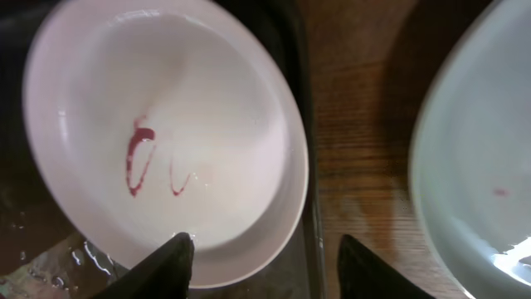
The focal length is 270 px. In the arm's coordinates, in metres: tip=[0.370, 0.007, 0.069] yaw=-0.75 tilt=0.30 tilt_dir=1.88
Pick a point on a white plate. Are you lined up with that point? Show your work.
White plate: at (159, 100)
Spot straight below the gripper: (293, 176)
Offset right in the image ≈ -0.092 m
Offset up in the image ≈ 0.040 m
Image right, in the arm's axes = (cos(yaw), sin(yaw)) = (cos(-0.75), sin(-0.75)) = (0.732, -0.682)
Image up, in the arm's axes = (-sin(yaw), cos(yaw)) = (0.682, 0.732)
Move = offset right × image right + offset up × image up = -0.092 × (0.732, -0.682) + 0.040 × (0.682, 0.732) = (-0.040, 0.092) m
Goal = tip + move = (0.370, 0.007) + (-0.040, 0.092) = (0.330, 0.099) m
Length of the move = √((-0.040)² + 0.092²) = 0.100 m
Lined up (within 0.02 m)? 0.100 ≥ 0.02, so no
